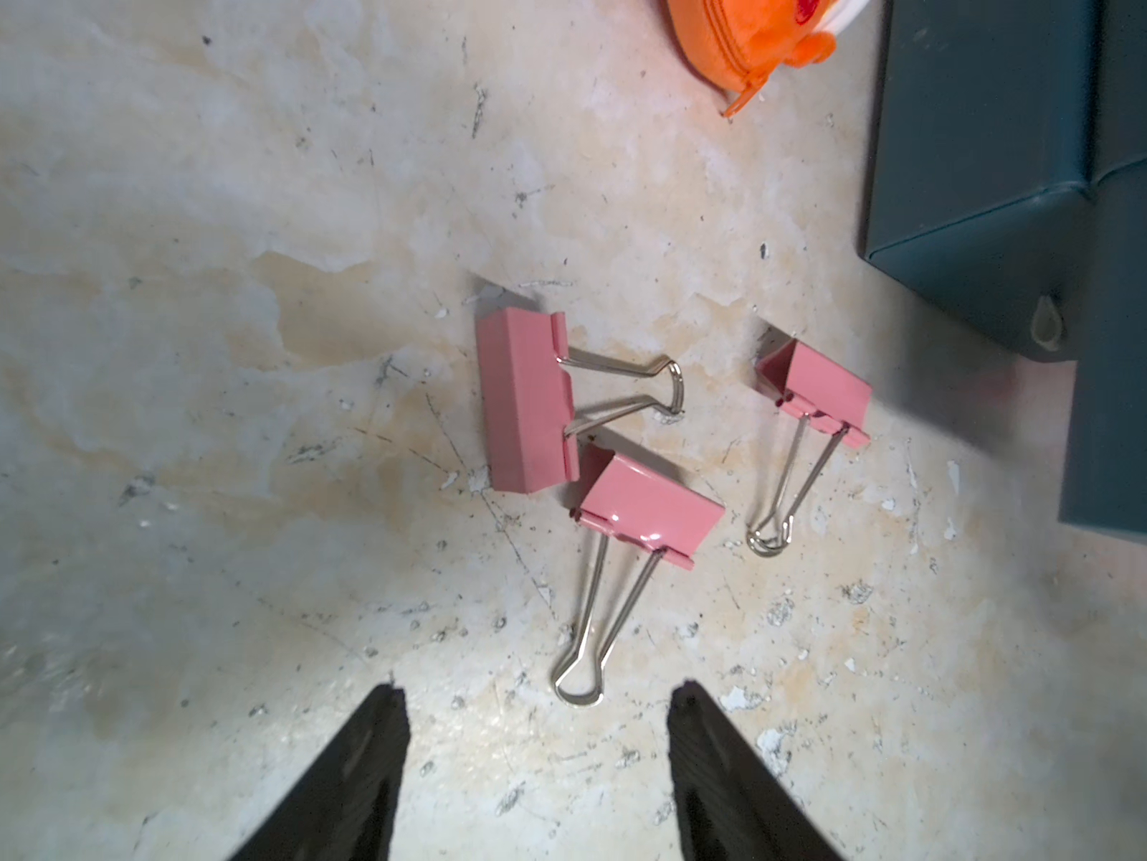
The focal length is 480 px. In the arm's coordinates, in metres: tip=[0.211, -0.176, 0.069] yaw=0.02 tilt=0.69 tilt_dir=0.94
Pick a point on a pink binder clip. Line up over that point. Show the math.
Pink binder clip: pixel (522, 339)
Spot straight below the gripper: (461, 618)
Offset right in the picture ≈ 0.012 m
Offset up in the picture ≈ 0.079 m
Picture right, in the arm's axes = (cos(yaw), sin(yaw)) = (cos(0.02), sin(0.02)) = (1.000, 0.020)
Picture up, in the arm's axes = (-sin(yaw), cos(yaw)) = (-0.020, 1.000)
Move = offset right × picture right + offset up × picture up = 0.012 × (1.000, 0.020) + 0.079 × (-0.020, 1.000) = (0.010, 0.079) m
Goal = tip + move = (0.211, -0.176) + (0.010, 0.079) = (0.221, -0.097) m
Distance to move = √(0.010² + 0.079²) = 0.080 m
Lined up already (within 0.02 m)? 0.080 ≥ 0.02, so no
